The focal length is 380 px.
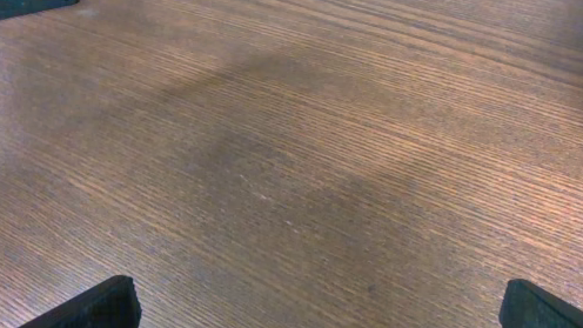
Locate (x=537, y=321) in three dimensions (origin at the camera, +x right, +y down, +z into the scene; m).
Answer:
(0.052, 0.033, 0.076)

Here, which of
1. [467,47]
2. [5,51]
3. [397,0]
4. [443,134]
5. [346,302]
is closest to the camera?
[346,302]

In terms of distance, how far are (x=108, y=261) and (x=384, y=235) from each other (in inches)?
5.65

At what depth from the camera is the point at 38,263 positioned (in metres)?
0.214

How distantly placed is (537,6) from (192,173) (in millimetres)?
251

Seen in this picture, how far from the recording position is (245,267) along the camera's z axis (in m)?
0.192

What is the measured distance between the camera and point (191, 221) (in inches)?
8.26

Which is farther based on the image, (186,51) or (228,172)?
(186,51)

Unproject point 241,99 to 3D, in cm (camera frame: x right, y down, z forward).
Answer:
(-3.1, -4.1, 24.5)

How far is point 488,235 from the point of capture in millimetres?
178

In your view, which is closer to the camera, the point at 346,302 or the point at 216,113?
the point at 346,302

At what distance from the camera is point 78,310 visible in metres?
0.077

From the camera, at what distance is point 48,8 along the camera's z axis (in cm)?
32.4

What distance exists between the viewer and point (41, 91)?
279 millimetres

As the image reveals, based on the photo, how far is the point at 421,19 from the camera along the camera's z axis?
0.253 metres

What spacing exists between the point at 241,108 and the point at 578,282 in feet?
0.653

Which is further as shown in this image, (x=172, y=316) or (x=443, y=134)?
(x=443, y=134)

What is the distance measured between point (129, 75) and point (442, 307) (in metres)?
0.243

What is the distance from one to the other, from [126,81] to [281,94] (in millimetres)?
112

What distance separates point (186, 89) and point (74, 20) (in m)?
0.135

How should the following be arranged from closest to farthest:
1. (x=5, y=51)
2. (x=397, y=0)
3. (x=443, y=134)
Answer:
(x=443, y=134) < (x=397, y=0) < (x=5, y=51)

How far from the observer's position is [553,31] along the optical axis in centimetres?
23.0

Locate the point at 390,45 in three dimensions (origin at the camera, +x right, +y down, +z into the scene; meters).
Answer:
(0.066, -0.079, 0.247)
